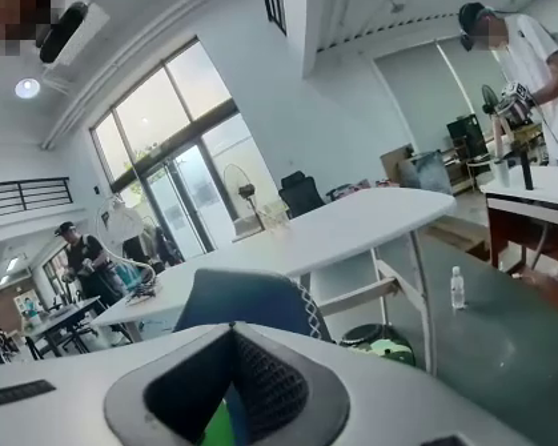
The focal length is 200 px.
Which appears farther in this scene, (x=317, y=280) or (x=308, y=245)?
(x=317, y=280)

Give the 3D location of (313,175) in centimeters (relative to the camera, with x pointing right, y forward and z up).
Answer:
(55.6, 320.0, 74.9)

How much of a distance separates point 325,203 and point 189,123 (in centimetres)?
284.0

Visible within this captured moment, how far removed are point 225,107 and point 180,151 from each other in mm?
1201

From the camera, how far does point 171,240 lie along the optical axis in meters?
3.76

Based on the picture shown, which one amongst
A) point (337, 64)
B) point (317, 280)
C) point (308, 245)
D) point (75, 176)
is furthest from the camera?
point (75, 176)

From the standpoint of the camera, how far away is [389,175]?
312.1cm

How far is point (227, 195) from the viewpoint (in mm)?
3576

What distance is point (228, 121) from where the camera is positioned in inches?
131.75

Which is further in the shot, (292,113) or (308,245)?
(292,113)

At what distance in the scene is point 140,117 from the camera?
10.994 feet

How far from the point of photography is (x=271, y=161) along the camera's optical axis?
320.5 centimetres

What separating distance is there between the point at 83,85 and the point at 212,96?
3.00 meters

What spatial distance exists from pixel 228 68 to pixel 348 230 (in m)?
3.79

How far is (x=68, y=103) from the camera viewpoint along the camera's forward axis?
2643 mm

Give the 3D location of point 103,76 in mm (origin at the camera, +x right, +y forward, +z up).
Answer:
(-3377, 2577, 3098)

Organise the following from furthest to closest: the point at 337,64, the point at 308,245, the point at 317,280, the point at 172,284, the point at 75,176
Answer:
the point at 75,176 > the point at 337,64 > the point at 317,280 > the point at 172,284 > the point at 308,245

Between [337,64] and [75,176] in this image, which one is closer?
[337,64]

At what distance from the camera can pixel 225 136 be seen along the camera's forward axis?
3.41 m

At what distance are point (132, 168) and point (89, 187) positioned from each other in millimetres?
1242

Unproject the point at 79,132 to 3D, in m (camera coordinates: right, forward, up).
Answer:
(-4.565, 3.069, 2.243)

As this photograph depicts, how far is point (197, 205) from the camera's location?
3.65 m

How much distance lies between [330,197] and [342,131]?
1353 millimetres
